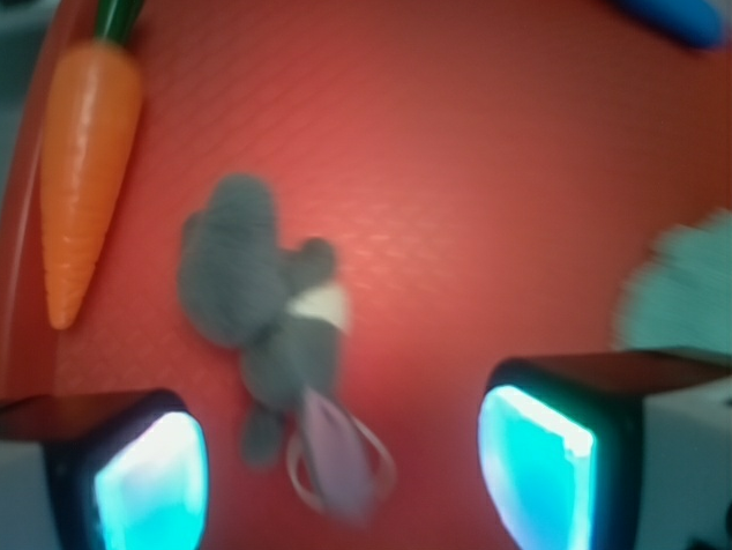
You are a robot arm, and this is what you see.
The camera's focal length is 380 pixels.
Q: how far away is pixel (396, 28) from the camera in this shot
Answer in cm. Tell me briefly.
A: 16.3 cm from the camera.
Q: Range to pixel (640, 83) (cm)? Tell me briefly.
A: Roughly 18.4 cm from the viewpoint.
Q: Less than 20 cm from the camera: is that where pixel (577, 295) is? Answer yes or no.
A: Yes.
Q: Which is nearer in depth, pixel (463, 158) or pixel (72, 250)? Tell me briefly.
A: The closer one is pixel (72, 250).
